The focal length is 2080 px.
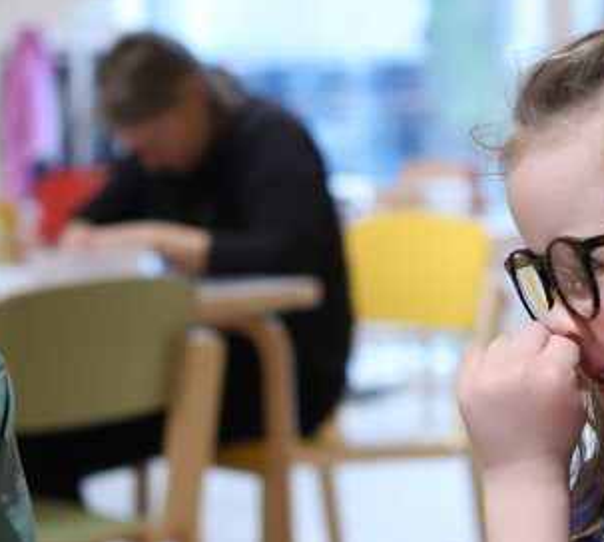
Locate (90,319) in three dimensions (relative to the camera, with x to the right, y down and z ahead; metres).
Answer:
(-0.30, 0.07, 2.94)

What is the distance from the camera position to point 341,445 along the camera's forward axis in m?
3.75

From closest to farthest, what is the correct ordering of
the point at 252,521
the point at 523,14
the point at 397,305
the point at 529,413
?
the point at 529,413, the point at 397,305, the point at 252,521, the point at 523,14

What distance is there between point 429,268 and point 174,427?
1.13 m

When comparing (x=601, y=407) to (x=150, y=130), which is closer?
(x=601, y=407)

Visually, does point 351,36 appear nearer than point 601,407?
No

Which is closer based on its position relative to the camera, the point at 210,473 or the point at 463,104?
the point at 210,473

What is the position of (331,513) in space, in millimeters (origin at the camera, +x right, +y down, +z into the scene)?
(57, 465, 3988)

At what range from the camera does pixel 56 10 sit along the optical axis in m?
8.00

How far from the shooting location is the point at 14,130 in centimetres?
747

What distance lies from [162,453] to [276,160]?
0.63 m

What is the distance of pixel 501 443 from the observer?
3.71 feet

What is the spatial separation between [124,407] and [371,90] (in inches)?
182

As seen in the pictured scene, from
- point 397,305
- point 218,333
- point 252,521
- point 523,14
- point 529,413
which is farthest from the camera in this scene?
point 523,14

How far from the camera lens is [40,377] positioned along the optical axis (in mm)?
2924

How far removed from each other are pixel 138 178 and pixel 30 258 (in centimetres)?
28

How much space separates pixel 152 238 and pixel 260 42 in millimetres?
3964

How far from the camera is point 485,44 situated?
7.18 m

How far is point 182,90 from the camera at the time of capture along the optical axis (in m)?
3.88

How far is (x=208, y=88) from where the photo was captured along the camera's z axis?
3.93 metres

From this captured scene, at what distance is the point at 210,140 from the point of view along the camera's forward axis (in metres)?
3.99

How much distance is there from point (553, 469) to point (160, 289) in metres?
1.92

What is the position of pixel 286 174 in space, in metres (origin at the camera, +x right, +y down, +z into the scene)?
(-0.03, -0.18, 3.87)
